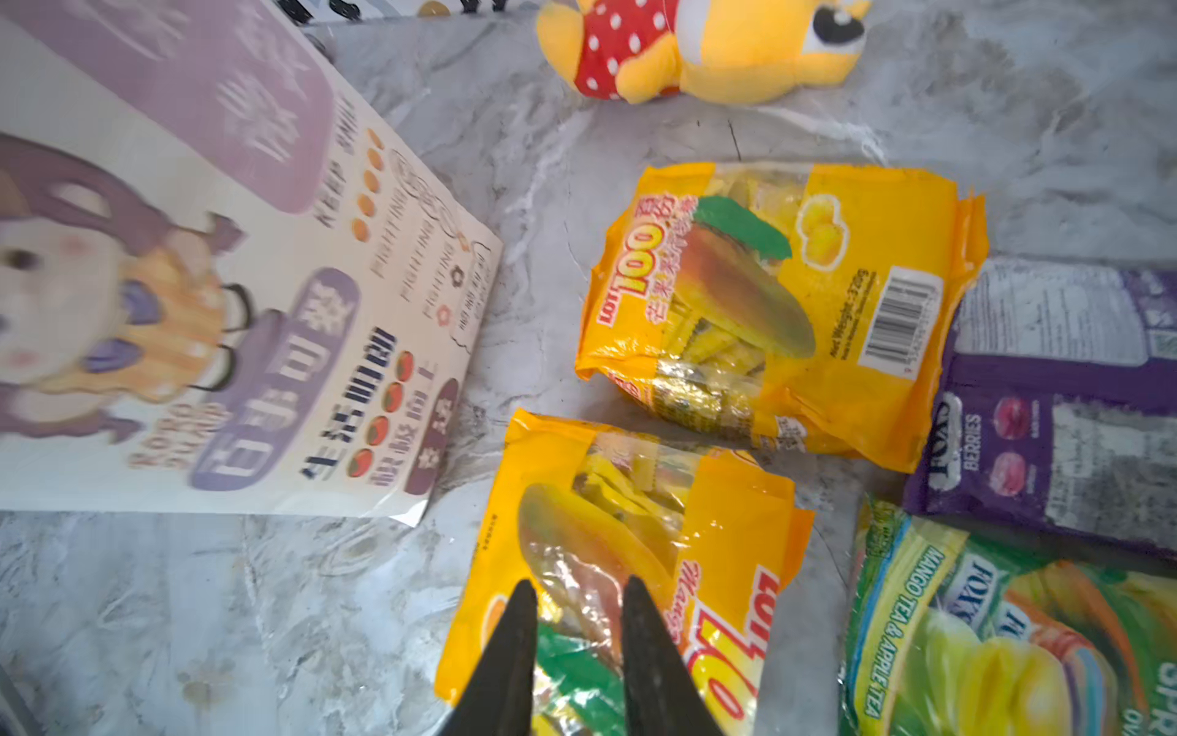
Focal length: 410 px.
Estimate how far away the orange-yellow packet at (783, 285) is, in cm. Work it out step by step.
True size ≈ 13.4 cm
Opposite edges: (746, 437), (814, 165)
Size in pixels = √((814 - 746)² + (437 - 165)²) = 280 px
Depth = focal length × true size / size in pixels = 410 × 13.4 / 280 = 19.6 cm
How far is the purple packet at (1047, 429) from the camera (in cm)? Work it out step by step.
True size ≈ 12.0 cm
Opposite edges: (1040, 530), (1060, 263)
Size in pixels = √((1060 - 1040)² + (530 - 263)²) = 268 px
Depth = focal length × true size / size in pixels = 410 × 12.0 / 268 = 18.4 cm
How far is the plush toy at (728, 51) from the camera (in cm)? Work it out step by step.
True size ≈ 19.9 cm
Opposite edges: (543, 51), (860, 51)
Size in pixels = 860 - 543 = 317 px
Depth = focal length × true size / size in pixels = 410 × 19.9 / 317 = 25.7 cm
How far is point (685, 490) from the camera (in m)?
0.18
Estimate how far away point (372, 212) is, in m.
0.19
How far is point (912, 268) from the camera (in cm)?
19.0
